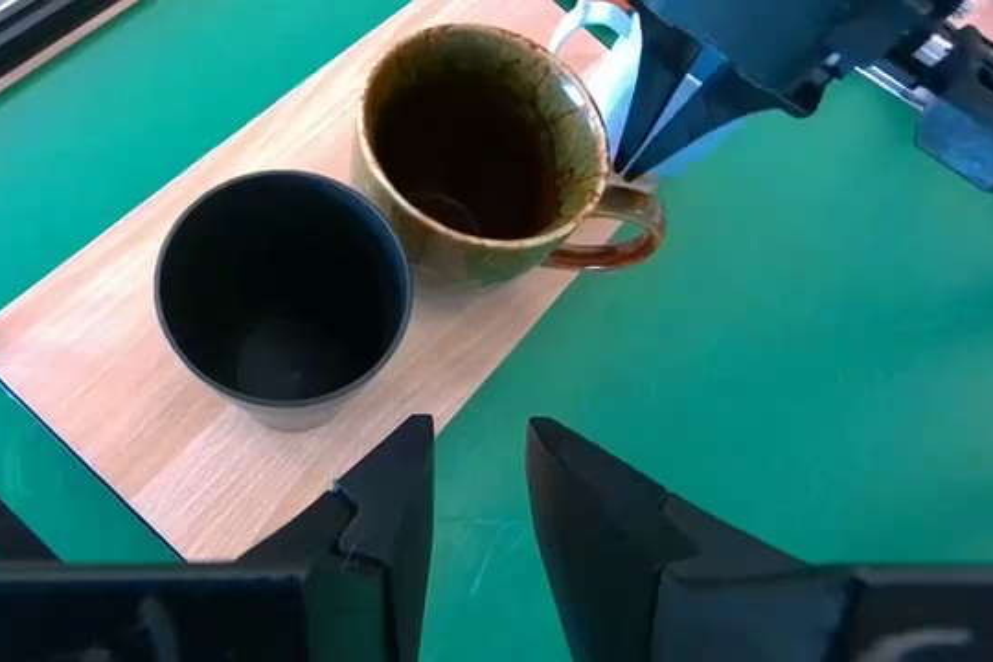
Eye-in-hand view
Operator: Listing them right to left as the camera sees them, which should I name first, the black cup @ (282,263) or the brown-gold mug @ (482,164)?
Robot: the brown-gold mug
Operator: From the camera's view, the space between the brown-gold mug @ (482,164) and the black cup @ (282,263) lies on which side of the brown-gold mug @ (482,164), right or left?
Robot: left
